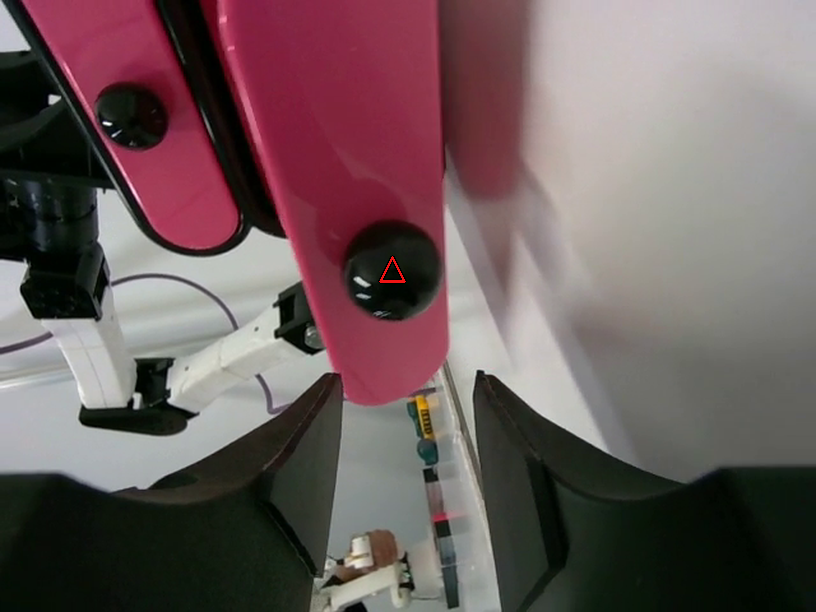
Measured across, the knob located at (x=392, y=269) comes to 0.028 m.
